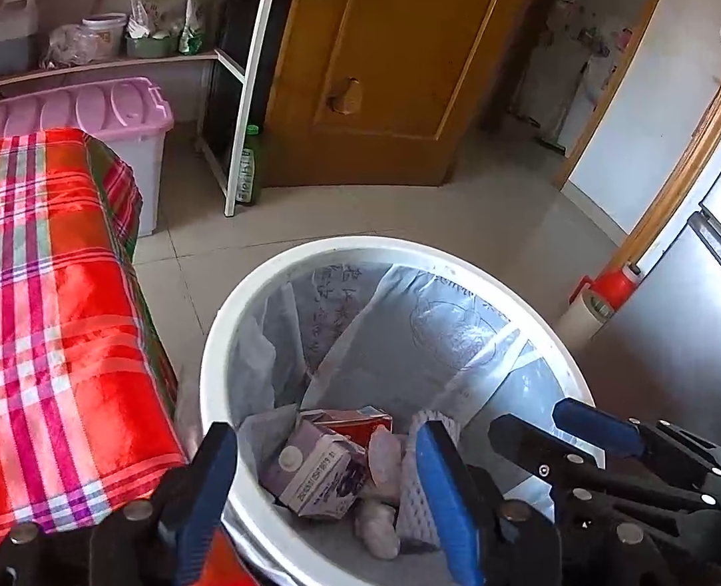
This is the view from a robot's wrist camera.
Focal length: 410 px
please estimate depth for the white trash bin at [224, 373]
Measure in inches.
6.8

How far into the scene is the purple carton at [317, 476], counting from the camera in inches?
8.6

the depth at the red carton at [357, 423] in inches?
11.8

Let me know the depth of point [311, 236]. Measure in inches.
44.1

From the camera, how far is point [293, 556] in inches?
4.9

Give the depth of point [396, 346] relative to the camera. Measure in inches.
12.8

